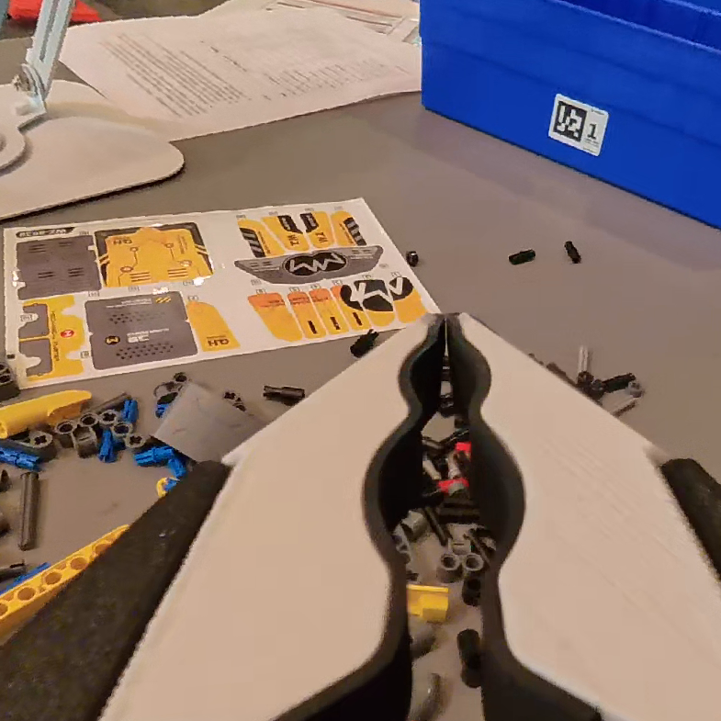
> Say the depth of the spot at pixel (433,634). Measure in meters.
Estimated at 0.229 meters.
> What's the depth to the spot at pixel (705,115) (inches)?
It's 16.7 inches away.
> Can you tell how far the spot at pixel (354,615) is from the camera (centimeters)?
I'd say 7.4 centimeters.
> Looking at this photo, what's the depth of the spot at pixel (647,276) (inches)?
The depth is 16.1 inches.
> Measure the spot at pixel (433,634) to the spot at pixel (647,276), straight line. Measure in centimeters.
Just about 26.6 centimeters.
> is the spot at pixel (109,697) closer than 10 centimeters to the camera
Yep.
